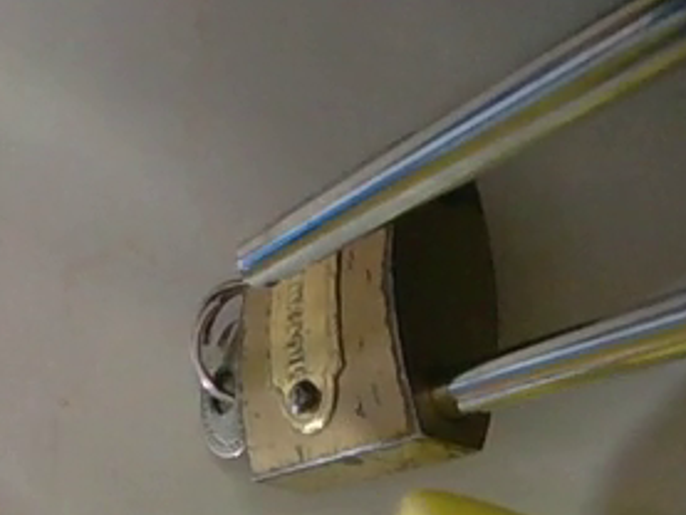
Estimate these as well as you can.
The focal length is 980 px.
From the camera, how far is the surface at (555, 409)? approximately 105 millimetres
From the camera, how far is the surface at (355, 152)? approximately 119 millimetres
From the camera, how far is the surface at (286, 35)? approximately 126 millimetres
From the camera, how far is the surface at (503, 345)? approximately 108 millimetres
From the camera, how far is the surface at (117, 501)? approximately 128 millimetres
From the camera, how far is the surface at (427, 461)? approximately 101 millimetres
